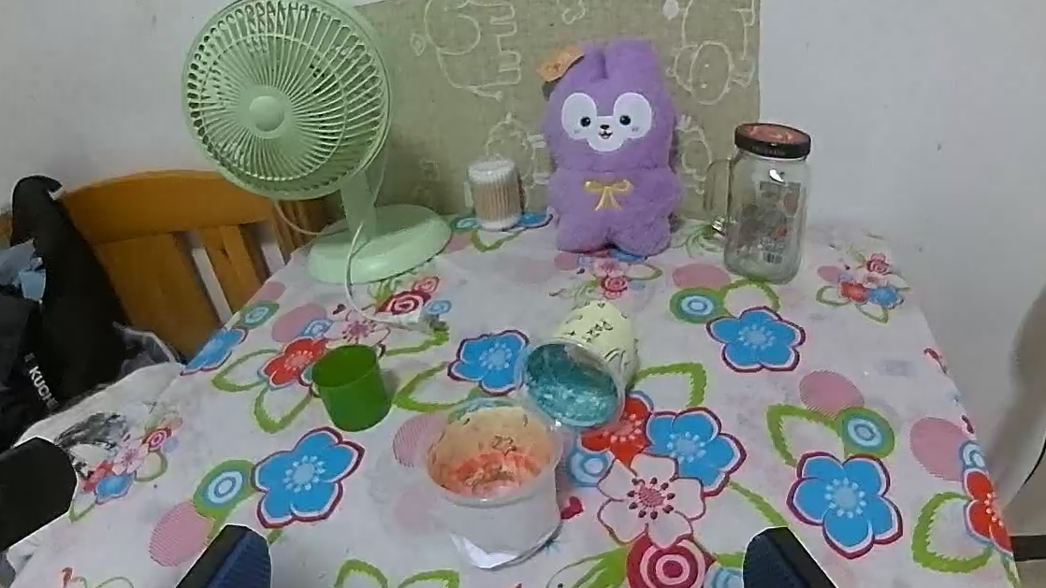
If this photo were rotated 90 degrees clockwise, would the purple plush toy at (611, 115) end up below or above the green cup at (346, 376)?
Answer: below
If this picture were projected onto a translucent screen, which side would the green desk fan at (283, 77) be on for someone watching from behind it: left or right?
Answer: right
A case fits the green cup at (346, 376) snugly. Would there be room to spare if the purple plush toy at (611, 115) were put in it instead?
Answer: no
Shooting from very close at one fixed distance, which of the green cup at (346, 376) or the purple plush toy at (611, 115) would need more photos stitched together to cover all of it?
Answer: the purple plush toy
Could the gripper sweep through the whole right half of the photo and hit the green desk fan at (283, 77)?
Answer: no
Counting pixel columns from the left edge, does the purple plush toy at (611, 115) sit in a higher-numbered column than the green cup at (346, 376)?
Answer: yes
